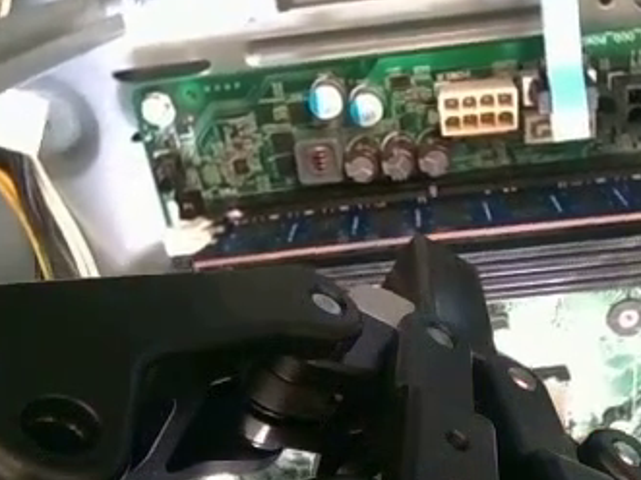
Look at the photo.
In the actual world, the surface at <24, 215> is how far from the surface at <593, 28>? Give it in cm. around 15.8 cm
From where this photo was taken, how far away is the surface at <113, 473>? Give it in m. around 0.069 m
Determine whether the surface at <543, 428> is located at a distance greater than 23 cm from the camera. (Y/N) N
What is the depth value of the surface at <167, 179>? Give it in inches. around 8.0 in
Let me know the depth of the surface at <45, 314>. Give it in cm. around 8.3 cm
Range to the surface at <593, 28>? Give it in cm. around 18.7 cm
